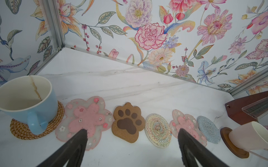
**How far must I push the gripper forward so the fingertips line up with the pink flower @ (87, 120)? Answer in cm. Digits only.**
14.9

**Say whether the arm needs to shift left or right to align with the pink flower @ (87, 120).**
left

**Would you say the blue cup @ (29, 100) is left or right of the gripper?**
left

